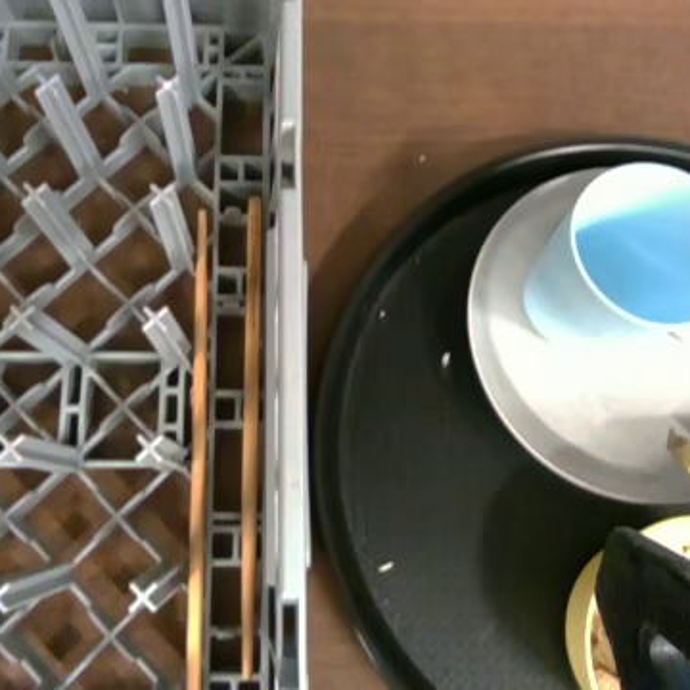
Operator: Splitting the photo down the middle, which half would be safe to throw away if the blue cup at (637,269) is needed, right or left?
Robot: left
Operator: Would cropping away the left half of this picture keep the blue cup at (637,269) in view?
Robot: yes
